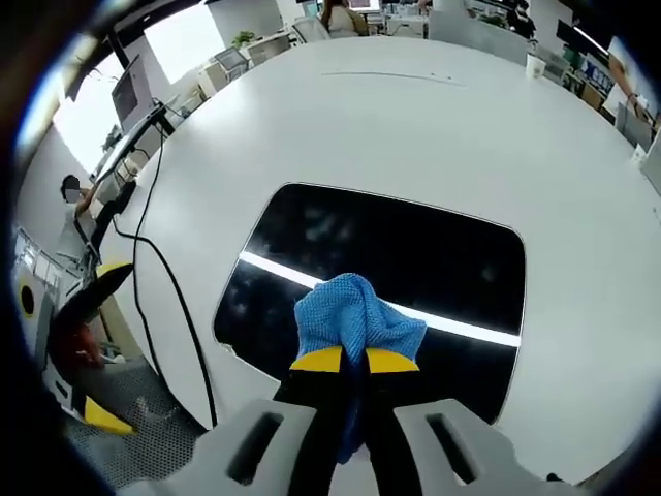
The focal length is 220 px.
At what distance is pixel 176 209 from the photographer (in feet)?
0.795

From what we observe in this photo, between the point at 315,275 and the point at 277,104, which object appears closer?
the point at 315,275

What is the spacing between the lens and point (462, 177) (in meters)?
0.181

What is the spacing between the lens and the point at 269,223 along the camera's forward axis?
0.188 metres

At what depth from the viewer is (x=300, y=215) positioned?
0.186m

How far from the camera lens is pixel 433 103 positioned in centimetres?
25.3

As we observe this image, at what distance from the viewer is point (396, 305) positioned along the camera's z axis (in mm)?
139

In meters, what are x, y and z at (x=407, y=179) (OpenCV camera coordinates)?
(0.060, -0.067, 0.188)

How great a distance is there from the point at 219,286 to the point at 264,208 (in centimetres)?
8.8

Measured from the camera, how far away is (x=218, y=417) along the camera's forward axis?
0.397 feet

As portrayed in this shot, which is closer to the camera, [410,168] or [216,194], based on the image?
[410,168]

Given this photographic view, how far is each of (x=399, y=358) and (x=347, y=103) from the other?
1.087ft

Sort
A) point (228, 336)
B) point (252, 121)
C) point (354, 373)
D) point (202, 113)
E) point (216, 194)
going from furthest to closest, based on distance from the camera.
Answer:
point (202, 113)
point (252, 121)
point (216, 194)
point (228, 336)
point (354, 373)

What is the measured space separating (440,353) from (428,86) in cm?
41.2

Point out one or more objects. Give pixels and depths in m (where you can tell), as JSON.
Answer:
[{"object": "mirror", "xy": [412, 253]}, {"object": "blue cleaning cloth", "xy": [356, 315], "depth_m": 0.110}, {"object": "white table", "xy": [412, 134], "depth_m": 0.219}]

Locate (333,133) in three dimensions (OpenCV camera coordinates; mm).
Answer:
(-12, -145, 241)

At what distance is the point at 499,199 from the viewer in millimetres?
164

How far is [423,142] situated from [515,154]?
0.423ft
